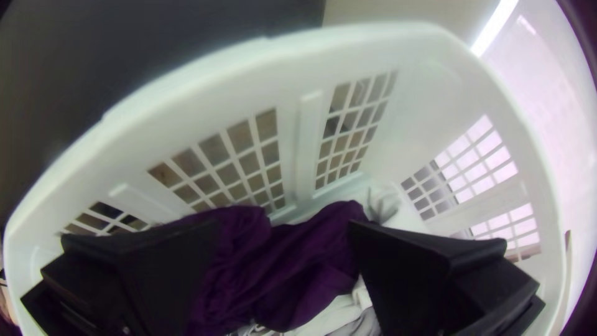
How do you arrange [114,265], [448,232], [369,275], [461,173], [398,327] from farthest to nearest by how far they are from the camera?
[448,232] > [461,173] > [369,275] > [398,327] > [114,265]

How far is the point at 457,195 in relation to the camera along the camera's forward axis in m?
0.23

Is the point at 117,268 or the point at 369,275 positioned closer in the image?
the point at 117,268

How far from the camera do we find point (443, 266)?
43mm

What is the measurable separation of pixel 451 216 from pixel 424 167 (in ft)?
0.29

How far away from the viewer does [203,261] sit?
8.6cm

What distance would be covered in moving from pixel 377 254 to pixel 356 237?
0.02 m

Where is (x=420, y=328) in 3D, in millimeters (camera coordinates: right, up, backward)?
(45, -52, -46)

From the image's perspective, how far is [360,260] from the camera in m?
0.09

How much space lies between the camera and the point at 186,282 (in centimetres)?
7.1

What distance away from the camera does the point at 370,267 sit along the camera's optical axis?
3.22 inches

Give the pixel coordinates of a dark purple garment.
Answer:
[305,264]

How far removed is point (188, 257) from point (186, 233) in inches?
0.41

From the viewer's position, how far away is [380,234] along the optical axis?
0.08 meters

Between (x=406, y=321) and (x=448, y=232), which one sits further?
(x=448, y=232)

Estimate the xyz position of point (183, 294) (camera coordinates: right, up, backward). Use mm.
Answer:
(-39, -48, -68)

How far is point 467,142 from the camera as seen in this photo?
198 millimetres

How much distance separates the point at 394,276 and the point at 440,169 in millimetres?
245
